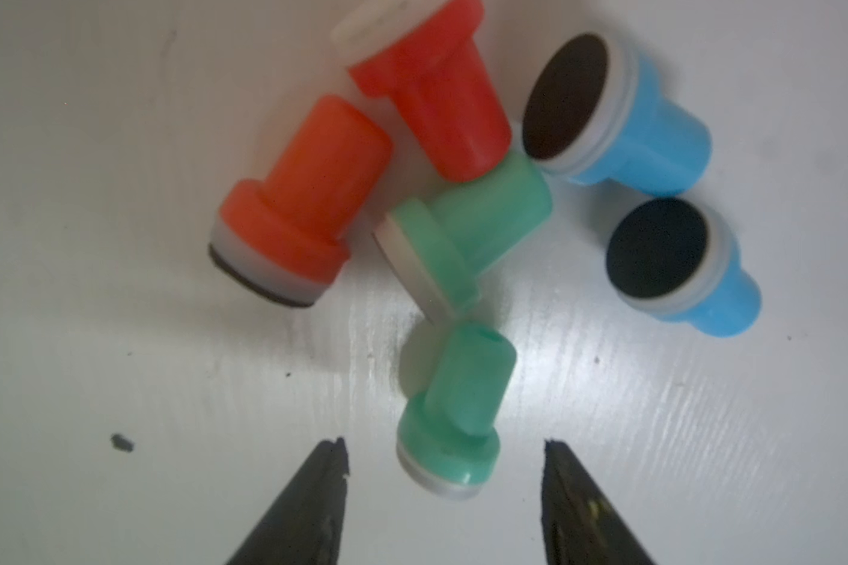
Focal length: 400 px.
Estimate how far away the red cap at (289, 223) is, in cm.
7.0
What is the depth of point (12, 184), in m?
0.088
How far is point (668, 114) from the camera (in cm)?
7.5
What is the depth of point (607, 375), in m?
0.120
